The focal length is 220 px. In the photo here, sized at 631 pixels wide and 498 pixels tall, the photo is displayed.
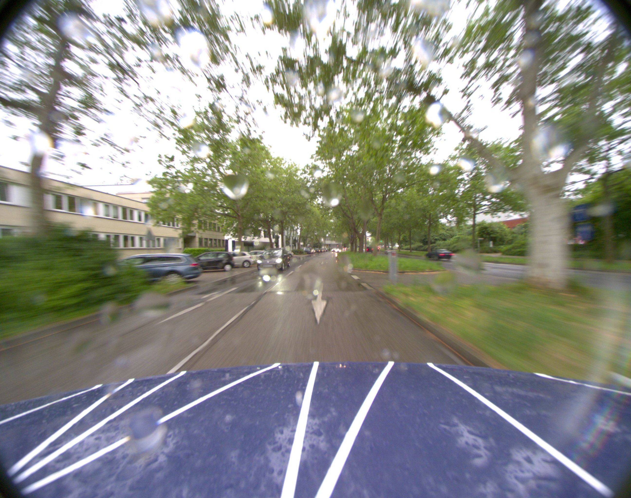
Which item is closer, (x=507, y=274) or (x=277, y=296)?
(x=277, y=296)

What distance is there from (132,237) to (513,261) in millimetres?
41351

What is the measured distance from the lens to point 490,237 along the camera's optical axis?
3697cm

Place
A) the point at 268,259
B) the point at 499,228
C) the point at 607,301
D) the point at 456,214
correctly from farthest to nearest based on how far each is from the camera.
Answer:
the point at 499,228 > the point at 456,214 > the point at 268,259 > the point at 607,301

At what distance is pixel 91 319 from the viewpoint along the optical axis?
5.40 meters

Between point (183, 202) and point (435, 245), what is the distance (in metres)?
51.8

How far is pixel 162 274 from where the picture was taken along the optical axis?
31.7 ft

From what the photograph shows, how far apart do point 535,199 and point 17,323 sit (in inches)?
470

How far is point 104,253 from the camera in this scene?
702 centimetres

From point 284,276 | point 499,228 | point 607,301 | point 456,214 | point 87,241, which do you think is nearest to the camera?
point 607,301

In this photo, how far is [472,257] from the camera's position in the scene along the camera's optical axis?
26.5 metres

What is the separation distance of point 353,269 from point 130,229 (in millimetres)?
23122

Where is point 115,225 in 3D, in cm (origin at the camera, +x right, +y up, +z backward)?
(-1910, 245, -2100)

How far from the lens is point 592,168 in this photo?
14400mm

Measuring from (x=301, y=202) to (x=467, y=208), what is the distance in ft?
74.5

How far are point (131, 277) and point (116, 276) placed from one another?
1.48 meters

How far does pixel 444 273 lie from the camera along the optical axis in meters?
14.5

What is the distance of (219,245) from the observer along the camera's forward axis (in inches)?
1706

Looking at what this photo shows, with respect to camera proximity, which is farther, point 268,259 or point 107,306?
point 268,259

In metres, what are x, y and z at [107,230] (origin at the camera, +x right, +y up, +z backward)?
(-19.12, 1.88, -20.22)

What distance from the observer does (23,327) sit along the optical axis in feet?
14.6

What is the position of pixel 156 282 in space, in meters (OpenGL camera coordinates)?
(-6.91, -1.34, -9.57)
